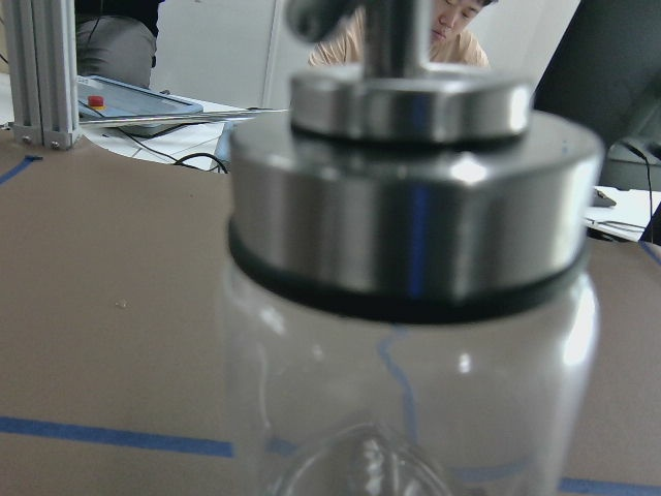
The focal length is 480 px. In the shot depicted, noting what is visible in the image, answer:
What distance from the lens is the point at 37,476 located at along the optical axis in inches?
9.55

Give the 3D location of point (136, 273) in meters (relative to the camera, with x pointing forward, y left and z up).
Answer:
(0.403, 0.165, -0.023)

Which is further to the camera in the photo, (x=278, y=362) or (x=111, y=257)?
(x=111, y=257)

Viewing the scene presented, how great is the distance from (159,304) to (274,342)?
0.122 metres

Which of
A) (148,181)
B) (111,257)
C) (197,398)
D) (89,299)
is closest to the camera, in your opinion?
(197,398)

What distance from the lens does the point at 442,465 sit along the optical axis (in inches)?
9.66

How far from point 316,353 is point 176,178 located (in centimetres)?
37.1

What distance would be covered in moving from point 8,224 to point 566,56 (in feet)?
2.263

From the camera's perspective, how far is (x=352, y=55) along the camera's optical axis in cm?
132.6

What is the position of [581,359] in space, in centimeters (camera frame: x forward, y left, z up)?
(40.9, -21.4, -9.7)

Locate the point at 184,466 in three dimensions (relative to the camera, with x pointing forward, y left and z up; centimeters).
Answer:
(26.4, 8.2, -12.2)

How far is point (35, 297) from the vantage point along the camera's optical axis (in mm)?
355

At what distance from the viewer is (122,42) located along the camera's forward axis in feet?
4.428

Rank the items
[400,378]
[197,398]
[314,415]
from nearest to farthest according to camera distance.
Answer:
[314,415] < [400,378] < [197,398]

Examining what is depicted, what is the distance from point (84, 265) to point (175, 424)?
184 mm

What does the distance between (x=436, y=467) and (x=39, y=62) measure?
21.80 inches

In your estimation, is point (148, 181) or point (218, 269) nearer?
point (218, 269)

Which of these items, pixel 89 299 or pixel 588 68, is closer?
pixel 89 299

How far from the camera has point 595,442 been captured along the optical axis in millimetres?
342

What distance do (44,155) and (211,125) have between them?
526 millimetres

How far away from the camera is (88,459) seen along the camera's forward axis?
257 millimetres

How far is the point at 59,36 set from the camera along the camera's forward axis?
1.657 ft

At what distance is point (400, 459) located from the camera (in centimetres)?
23.1
